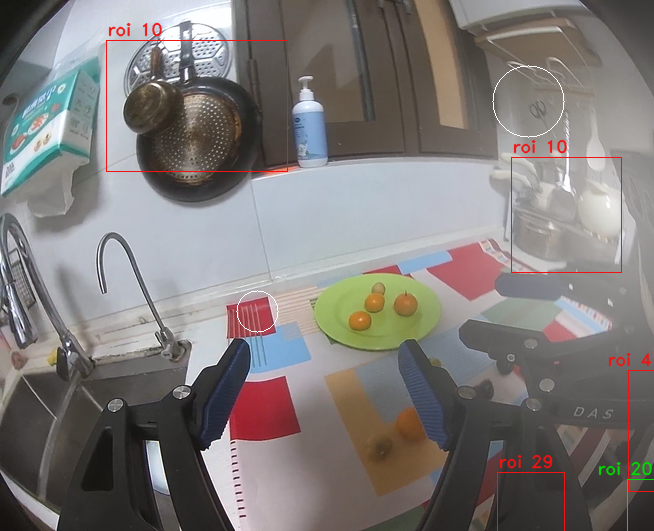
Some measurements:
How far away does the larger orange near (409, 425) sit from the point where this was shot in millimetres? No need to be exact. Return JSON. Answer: {"value_mm": 210}
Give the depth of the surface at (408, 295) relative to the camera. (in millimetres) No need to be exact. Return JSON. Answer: {"value_mm": 404}
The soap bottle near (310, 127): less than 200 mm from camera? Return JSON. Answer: {"value": false}
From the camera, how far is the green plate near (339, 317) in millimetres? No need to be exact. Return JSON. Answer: {"value_mm": 425}
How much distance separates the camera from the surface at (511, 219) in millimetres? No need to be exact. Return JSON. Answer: {"value_mm": 602}
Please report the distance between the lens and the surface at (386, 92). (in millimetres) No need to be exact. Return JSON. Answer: {"value_mm": 458}
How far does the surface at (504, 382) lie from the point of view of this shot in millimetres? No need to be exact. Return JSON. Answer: {"value_mm": 252}
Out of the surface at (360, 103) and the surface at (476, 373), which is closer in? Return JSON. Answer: {"value": "surface at (476, 373)"}
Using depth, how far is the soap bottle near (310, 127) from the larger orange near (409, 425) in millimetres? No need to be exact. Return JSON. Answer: {"value_mm": 479}
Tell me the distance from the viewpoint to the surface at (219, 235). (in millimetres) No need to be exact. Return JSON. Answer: {"value_mm": 434}
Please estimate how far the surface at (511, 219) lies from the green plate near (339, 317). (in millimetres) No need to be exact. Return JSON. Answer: {"value_mm": 628}
